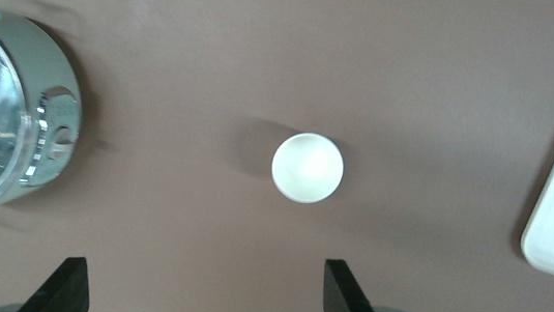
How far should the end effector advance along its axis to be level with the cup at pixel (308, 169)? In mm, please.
Roughly 296 mm.
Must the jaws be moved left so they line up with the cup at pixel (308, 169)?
No.
